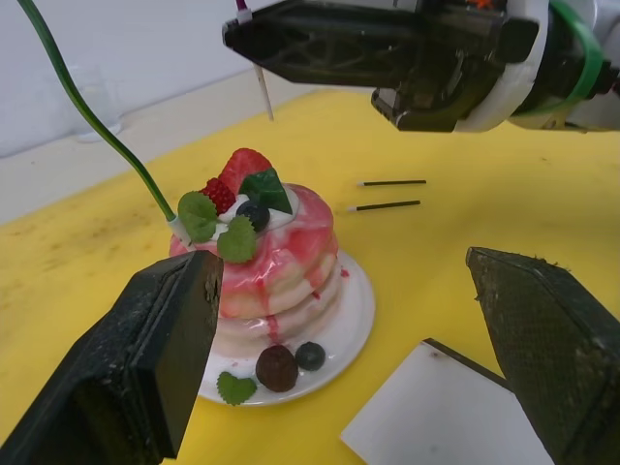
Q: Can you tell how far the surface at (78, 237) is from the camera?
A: Roughly 33.6 centimeters from the viewpoint.
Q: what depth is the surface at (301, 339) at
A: 19.1 centimeters.
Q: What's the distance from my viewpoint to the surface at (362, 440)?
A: Somewhere near 16.7 centimeters.
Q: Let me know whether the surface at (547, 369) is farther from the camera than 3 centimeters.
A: yes
